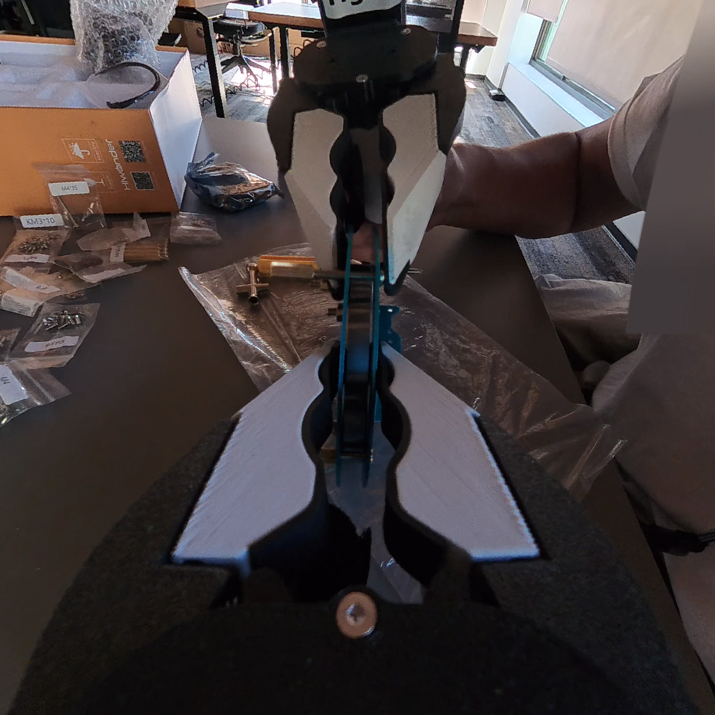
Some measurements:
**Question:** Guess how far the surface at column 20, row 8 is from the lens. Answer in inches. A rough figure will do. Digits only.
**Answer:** 103

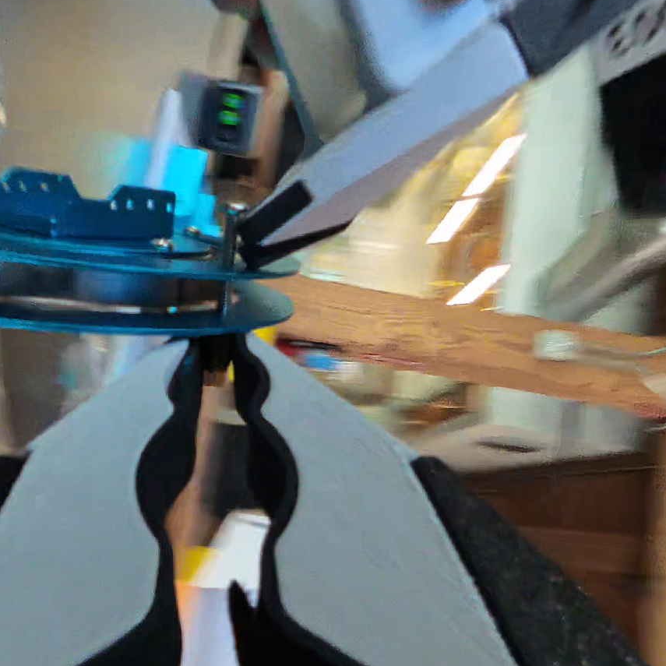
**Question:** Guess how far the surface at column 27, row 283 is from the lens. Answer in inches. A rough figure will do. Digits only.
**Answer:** 4

